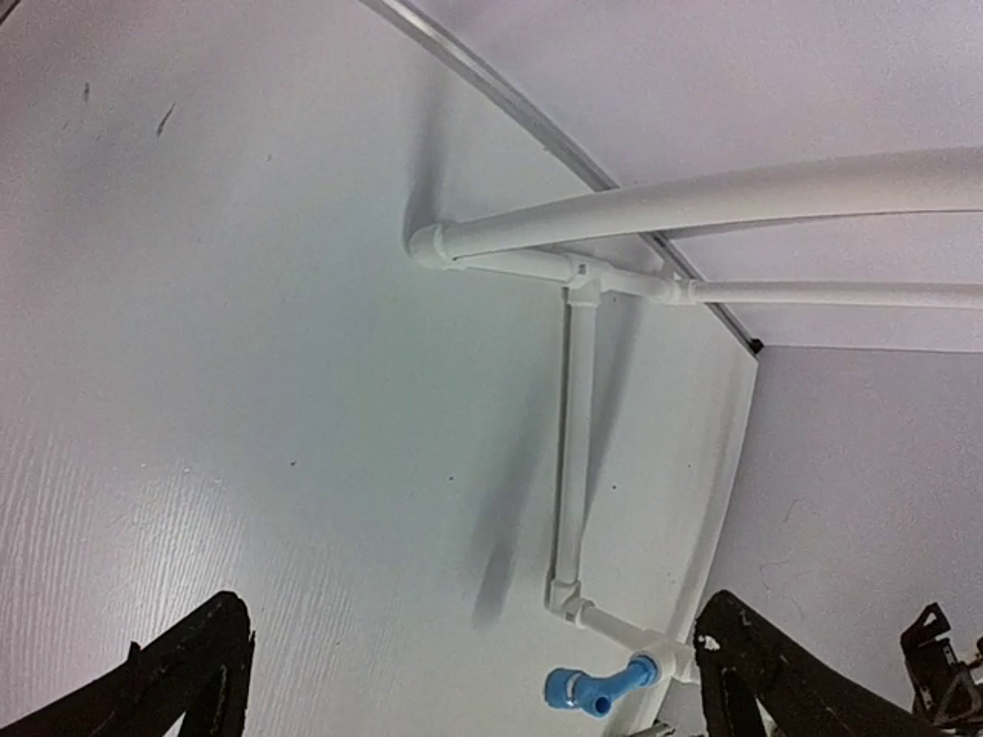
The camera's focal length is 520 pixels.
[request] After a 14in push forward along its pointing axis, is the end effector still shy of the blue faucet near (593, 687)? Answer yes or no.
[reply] no
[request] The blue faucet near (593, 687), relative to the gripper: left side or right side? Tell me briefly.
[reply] Horizontally, the blue faucet near (593, 687) is offset from the gripper to the right.
